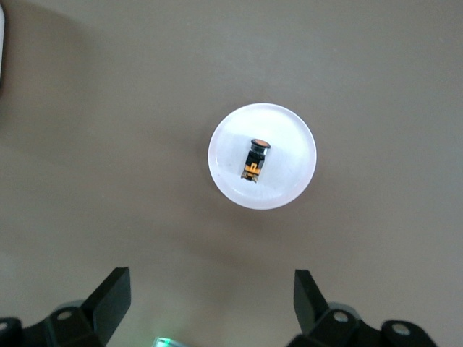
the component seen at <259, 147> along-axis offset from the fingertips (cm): 30.1
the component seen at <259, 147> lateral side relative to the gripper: right
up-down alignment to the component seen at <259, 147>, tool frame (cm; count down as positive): -6.9
